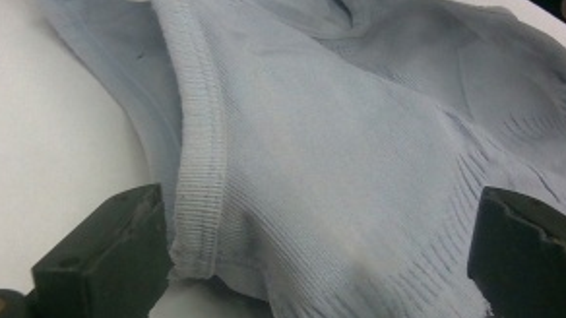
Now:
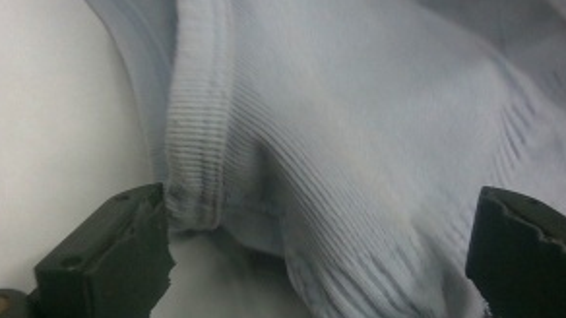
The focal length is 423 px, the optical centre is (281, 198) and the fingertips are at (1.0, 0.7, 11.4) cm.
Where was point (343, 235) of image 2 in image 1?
[313, 280]
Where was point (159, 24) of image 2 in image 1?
[168, 107]
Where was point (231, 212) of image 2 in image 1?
[223, 266]
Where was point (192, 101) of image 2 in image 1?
[196, 181]
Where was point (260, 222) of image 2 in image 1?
[246, 273]
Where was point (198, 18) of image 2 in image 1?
[198, 106]
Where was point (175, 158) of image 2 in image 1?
[181, 223]
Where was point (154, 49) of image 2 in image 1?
[165, 131]
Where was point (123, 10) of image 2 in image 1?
[137, 96]
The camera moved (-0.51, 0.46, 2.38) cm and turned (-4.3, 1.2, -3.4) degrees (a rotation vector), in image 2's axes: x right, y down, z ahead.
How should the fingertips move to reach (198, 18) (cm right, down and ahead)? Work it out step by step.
Same point in image 1: (198, 106)
Lens distortion: small
Corrected for the turn = (198, 106) rotated by (4.3, -1.2, 3.4) degrees = (194, 66)
Parallax in y = 66 - 18 = 48 px
Pixels from centre = 66 - 198 = -132 px
Depth = (focal length × move down - pixels from centre × move ahead) / parallax = (423 × 0.46 - (-132) × 2.38) / 48 = (194.58 - (-314.16)) / 48 = 508.74 / 48 = 10.6 cm
Right of the camera = (x - centre x) × depth / focal length = (198 - 281) × 10.6 / 423 = -2.1 cm
Down from the camera = (y - centre y) × depth / focal length = (18 - 198) × 10.6 / 423 = -4.5 cm
From the fingertips = (right, down, depth) - fingertips = (-2.1, -4.5, 10.6) - (1.0, 0.7, 11.4) = (-3.1, -5.2, -0.8) cm
Between the fingers? no
